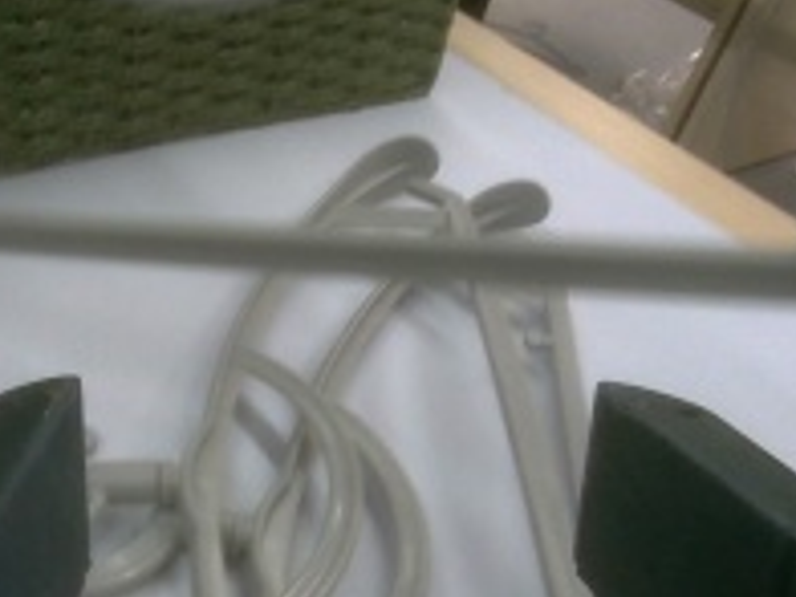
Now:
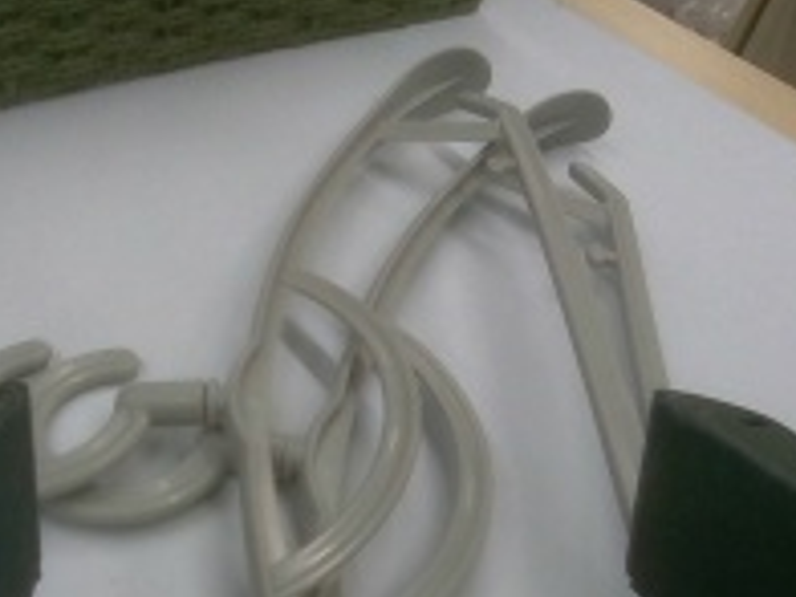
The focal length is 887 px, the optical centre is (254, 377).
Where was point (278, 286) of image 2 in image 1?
[231, 366]
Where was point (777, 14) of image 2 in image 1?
[719, 85]
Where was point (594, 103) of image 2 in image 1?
[534, 191]
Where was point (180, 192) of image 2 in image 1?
[141, 270]
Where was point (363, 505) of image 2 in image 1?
[306, 584]
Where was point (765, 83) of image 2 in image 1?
[696, 170]
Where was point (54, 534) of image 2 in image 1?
out of view
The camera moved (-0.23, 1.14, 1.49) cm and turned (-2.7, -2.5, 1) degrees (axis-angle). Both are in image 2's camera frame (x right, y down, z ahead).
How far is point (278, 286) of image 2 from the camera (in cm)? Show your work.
In image 1: (231, 366)
Lens distortion: small
With the camera's turn undone = (231, 366) rotated by (2.7, 2.5, -1) degrees = (269, 324)
Parallax in y = 324 - 286 = 38 px
Pixels from centre = 324 - 377 = -53 px
Depth = (focal length * move down - pixels from centre * move ahead) / parallax = (887 * 1.14 - (-53) * 1.49) / 38 = (1011.18 - (-78.97)) / 38 = 1090.15 / 38 = 28.7 cm
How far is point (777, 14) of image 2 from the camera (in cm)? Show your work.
In image 1: (719, 85)
Lens distortion: small
With the camera's turn undone = (719, 85) rotated by (2.7, 2.5, -1) degrees = (772, 21)
Parallax in y = 21 - 14 = 7 px, too small to triangulate
Depth: about 165.2 cm
